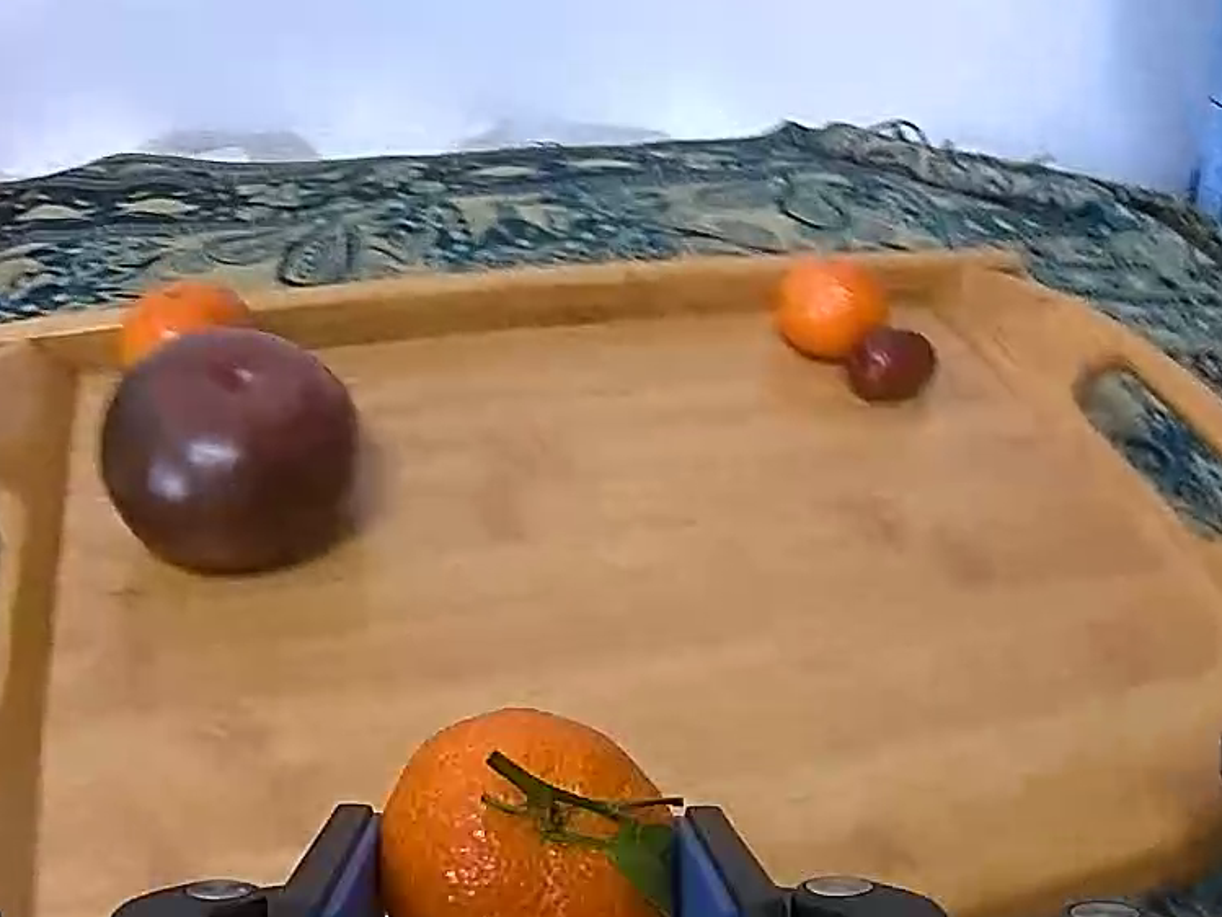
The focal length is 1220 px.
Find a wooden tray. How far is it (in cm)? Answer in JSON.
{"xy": [705, 558], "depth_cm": 30.9}
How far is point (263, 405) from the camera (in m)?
0.28
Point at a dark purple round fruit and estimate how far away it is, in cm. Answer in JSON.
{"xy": [227, 447], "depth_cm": 27.7}
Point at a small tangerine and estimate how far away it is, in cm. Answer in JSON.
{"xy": [831, 305], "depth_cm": 37.4}
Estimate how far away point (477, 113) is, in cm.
65.2
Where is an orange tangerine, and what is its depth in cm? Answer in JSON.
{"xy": [521, 860], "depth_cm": 12.9}
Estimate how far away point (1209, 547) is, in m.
0.31
